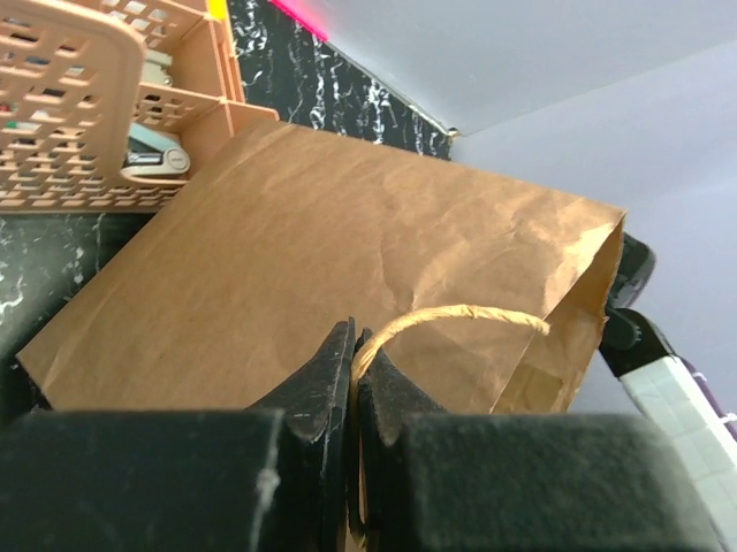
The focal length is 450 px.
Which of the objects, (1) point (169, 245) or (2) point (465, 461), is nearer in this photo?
(2) point (465, 461)

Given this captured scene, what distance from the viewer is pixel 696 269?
683mm

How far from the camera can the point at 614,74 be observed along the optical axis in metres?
0.808

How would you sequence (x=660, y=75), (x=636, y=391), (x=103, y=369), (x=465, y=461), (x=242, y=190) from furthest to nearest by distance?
(x=660, y=75), (x=636, y=391), (x=242, y=190), (x=103, y=369), (x=465, y=461)

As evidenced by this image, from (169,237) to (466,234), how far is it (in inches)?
8.12

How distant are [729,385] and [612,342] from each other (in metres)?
0.321

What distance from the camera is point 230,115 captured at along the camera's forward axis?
434 millimetres

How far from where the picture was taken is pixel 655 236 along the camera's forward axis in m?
0.729

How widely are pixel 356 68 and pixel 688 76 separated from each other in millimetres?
556

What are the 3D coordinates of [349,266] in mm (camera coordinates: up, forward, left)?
(6, 223, 5)

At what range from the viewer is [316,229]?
24.9 cm

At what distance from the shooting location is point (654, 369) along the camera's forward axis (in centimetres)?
44.3

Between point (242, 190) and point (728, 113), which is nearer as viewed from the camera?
point (242, 190)

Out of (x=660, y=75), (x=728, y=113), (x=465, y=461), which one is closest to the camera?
(x=465, y=461)

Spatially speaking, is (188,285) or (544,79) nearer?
(188,285)

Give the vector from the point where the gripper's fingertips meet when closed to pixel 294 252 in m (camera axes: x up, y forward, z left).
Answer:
(0.033, 0.096, 0.034)

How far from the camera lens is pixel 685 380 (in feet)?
1.409

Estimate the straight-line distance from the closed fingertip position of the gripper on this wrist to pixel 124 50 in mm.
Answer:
142

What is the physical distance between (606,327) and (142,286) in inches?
17.22

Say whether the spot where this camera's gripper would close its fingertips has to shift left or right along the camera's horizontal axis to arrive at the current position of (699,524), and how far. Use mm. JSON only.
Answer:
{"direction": "right", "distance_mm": 23}

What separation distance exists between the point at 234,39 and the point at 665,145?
698 mm

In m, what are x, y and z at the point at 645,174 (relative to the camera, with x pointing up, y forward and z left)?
(0.179, 0.757, -0.484)

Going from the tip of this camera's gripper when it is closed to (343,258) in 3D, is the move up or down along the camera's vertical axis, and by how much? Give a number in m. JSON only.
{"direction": "up", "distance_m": 0.030}

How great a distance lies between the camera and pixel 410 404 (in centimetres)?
8.3

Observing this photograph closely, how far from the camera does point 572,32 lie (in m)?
0.716

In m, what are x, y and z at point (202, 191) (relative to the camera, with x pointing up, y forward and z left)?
(0.064, 0.326, 0.115)

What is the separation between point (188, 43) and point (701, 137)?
30.36 inches
